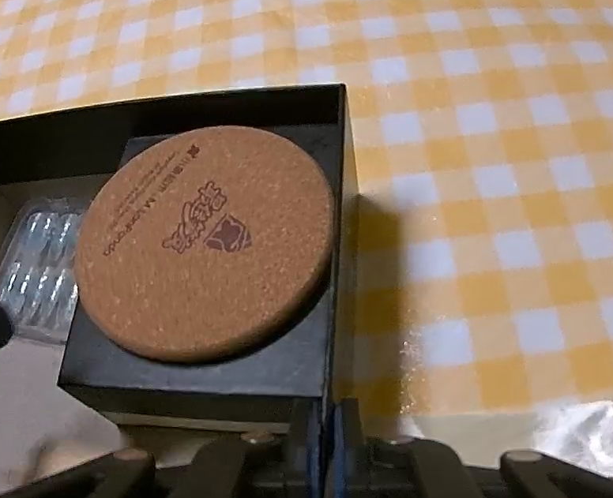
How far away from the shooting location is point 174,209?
0.209 metres

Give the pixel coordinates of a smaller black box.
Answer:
(200, 375)

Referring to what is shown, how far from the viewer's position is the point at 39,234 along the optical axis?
0.272 metres

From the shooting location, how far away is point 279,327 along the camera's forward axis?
0.181 m

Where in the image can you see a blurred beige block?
(65,458)

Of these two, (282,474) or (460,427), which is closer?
(282,474)

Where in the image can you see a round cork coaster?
(206,244)

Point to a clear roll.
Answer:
(610, 439)

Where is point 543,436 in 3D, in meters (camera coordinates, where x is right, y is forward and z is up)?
(0.086, 0.194, -0.068)

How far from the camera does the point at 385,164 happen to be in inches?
10.84

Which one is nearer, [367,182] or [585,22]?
[367,182]

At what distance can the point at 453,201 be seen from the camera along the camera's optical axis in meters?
0.261

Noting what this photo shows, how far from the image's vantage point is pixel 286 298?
18.2 cm

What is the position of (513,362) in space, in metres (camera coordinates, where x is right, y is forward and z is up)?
(0.081, 0.218, -0.044)

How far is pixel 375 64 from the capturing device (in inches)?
12.17

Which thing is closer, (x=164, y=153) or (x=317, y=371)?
(x=317, y=371)

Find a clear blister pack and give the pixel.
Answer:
[41,272]

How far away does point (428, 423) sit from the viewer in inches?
8.18

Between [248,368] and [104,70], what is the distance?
248 mm

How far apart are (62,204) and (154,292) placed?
11.9 cm

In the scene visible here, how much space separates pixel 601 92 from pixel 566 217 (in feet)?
0.286

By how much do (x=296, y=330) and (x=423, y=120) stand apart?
14.9 cm
